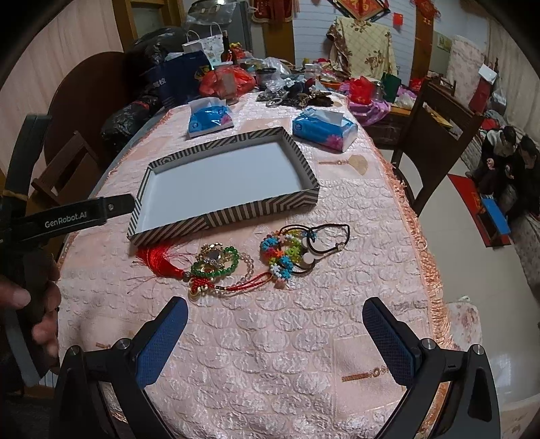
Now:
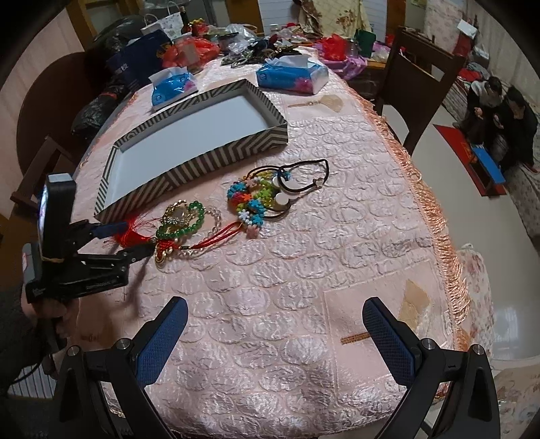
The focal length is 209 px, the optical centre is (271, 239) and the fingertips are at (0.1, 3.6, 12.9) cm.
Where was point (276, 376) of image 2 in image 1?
[287, 402]
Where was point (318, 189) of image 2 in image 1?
[339, 251]
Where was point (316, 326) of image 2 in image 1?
[323, 365]
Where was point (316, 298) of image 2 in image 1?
[326, 344]
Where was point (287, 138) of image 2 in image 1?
[316, 199]
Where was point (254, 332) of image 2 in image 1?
[274, 366]
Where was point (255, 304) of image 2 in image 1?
[277, 343]
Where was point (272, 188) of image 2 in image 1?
[301, 247]
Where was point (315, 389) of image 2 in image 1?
[317, 415]
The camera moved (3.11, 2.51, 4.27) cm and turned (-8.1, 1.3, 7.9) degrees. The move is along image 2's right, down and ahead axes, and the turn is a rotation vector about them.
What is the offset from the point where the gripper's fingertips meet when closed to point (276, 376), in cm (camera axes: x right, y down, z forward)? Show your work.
In image 1: (287, 402)
Lens distortion: too large to triangulate
Depth ≈ 16.2 cm
Right of the camera ≈ 0.5 cm
Down from the camera ≈ 12.6 cm
From the fingertips = (right, down, depth) - fingertips = (0.5, 12.6, 16.2) - (0.1, 3.6, 12.9) = (0.4, 9.0, 3.3) cm
Would closing now pinch that exact spot? no
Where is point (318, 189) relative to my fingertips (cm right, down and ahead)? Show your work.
In image 1: (339, 251)
Lens distortion: too large to triangulate
Depth ≈ 24.1 cm
Right of the camera ≈ 5.6 cm
Down from the camera ≈ -6.1 cm
From the fingertips = (right, down, depth) - fingertips = (5.6, -6.1, 24.1) - (0.1, 3.6, 12.9) = (5.5, -9.7, 11.2) cm
Would closing now pinch that exact spot? no
